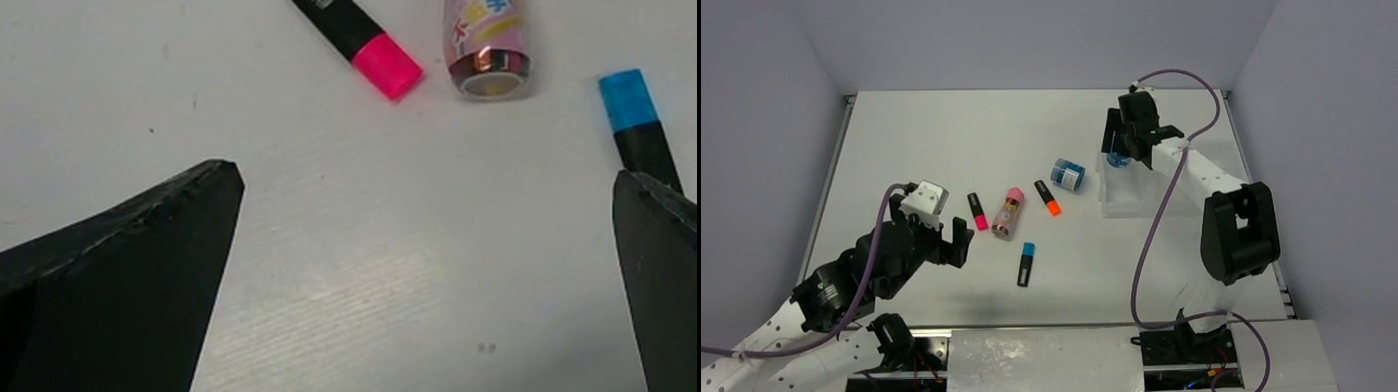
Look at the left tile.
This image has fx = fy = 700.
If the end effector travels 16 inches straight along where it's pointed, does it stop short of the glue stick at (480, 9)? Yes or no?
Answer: No.
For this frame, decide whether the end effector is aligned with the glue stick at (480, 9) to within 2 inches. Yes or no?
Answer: No.
